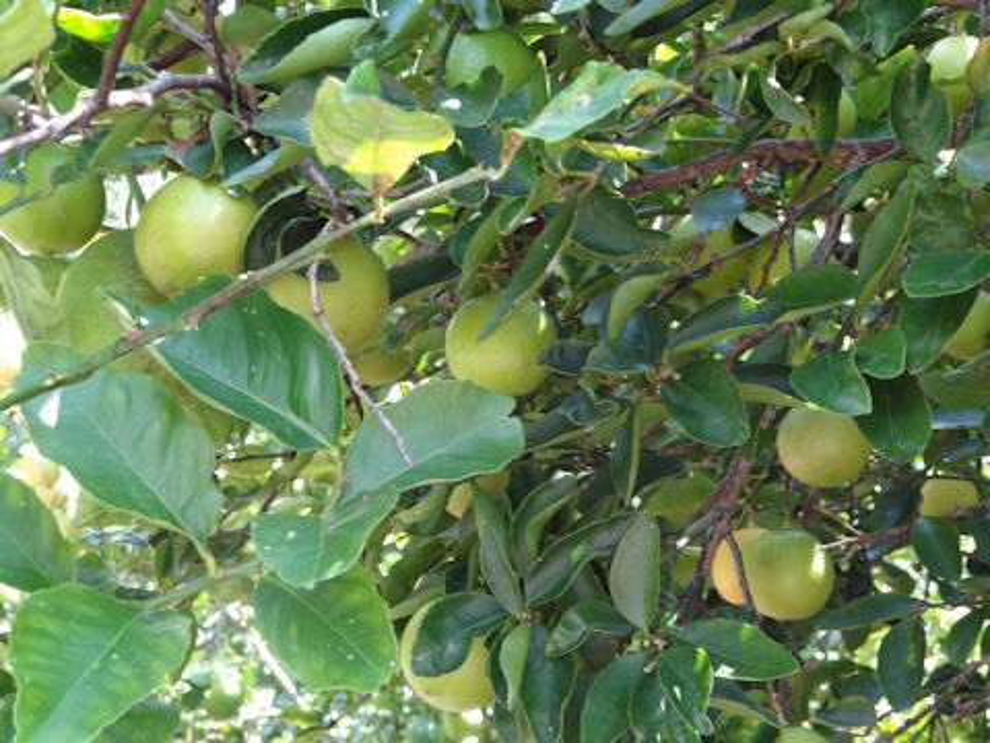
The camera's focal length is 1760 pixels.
(1) What's the real length of the green leaf at pixel (258, 364), longest dimension? A rough figure will do.
Solution: Roughly 4 inches.
(2) open gripper how much for the green leaf at pixel (258, 364)? A rough figure will do.
Solution: Roughly 2 inches.
(3) Test: the unripe green fruit at pixel (190, 232) width greater than 4 inches?
Solution: No.
(4) Please check if the round fruit at pixel (343, 294)'s width goes beyond 1 inch.
Solution: Yes.
